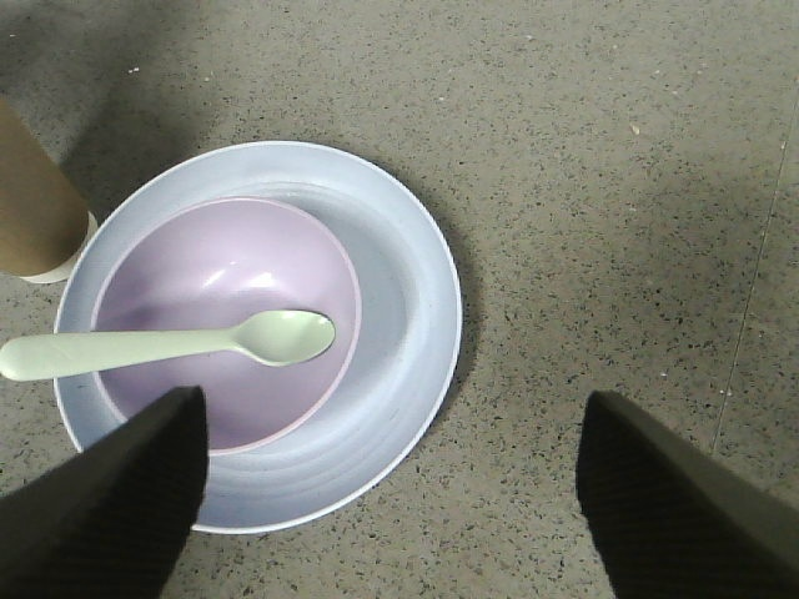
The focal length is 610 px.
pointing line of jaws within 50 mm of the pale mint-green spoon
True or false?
false
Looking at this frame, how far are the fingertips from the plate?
approximately 212 mm
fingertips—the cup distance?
approximately 299 mm
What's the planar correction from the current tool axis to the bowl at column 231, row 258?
left: 95 mm; down: 47 mm
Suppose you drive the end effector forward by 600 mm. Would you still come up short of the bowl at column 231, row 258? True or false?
false
